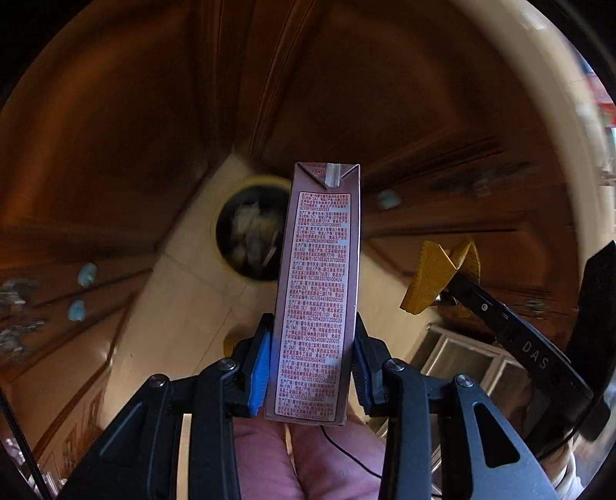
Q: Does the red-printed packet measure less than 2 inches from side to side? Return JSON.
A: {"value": true}
